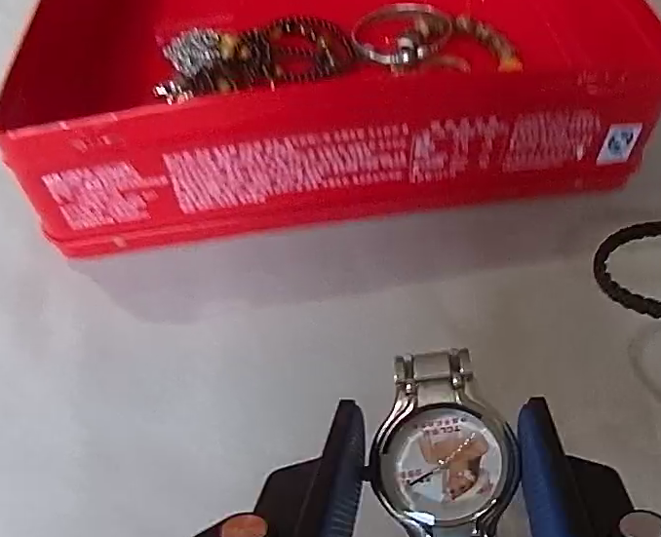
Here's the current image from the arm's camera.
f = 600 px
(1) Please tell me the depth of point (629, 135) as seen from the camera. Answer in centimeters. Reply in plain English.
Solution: Seen from the camera, point (629, 135) lies at a depth of 20.6 cm.
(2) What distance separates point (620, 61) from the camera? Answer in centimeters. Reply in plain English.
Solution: Point (620, 61) appears at a camera distance of 23.0 cm.
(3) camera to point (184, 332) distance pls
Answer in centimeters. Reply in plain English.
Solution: The estimated depth of point (184, 332) from the camera is 20.3 cm.
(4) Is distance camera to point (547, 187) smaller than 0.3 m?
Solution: yes
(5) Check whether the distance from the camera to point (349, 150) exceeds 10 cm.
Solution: yes
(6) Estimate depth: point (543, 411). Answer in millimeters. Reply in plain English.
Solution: Point (543, 411) has a depth from the camera of 107 mm.
